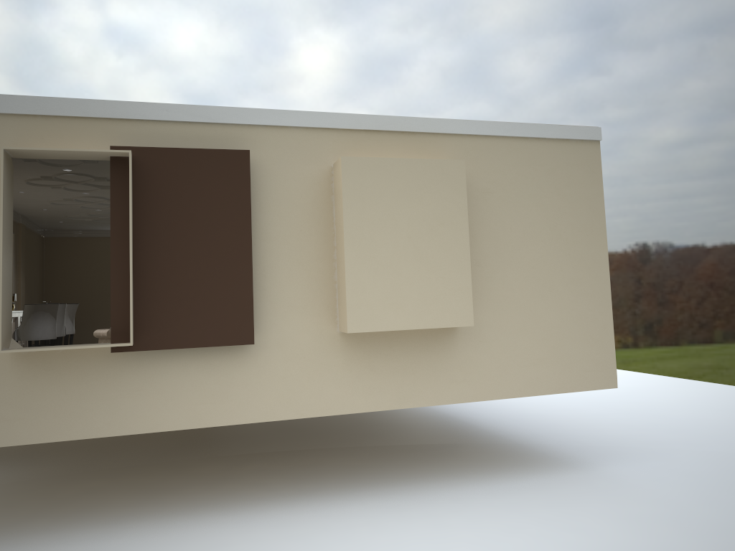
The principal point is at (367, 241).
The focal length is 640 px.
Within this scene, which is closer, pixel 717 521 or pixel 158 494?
pixel 717 521

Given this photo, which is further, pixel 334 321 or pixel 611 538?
pixel 334 321

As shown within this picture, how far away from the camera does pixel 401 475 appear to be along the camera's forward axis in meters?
5.80

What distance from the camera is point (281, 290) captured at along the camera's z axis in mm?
4956

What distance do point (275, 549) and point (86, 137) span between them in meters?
3.18

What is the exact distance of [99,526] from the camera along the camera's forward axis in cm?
475

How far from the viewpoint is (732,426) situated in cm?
724

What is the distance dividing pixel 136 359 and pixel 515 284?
3150mm

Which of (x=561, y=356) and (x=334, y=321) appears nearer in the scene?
(x=334, y=321)

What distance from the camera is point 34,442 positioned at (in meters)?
4.36

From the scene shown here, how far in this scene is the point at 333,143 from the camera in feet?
17.1

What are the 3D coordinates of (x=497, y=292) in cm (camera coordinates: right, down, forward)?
(113, 44, 551)

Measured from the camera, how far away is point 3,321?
13.7 ft

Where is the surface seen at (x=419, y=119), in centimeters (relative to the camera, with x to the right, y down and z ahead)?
(44, -104, 543)

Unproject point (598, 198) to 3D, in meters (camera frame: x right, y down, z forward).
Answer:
(2.15, -0.40, 5.91)

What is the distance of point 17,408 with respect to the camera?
4348 mm

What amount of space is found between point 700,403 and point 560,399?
1.86 metres

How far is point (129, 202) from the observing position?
4434 mm

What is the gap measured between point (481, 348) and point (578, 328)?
3.21 feet

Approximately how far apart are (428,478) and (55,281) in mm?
9309

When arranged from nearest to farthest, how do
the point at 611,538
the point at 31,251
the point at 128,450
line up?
the point at 611,538 < the point at 128,450 < the point at 31,251

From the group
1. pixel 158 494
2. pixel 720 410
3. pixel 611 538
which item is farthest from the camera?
pixel 720 410

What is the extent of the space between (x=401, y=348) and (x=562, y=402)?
16.3 feet
